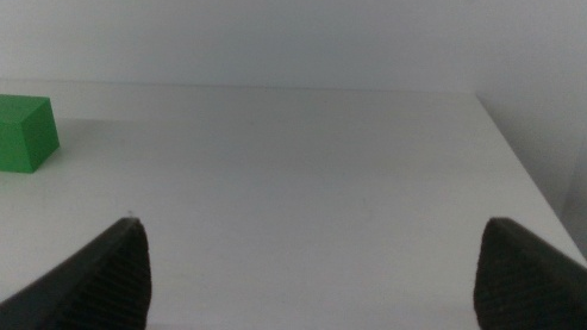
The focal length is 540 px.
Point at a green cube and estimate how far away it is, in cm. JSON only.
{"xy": [12, 123], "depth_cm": 45.9}
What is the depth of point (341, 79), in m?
0.646
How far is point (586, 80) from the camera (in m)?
0.644
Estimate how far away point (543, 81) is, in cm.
64.5
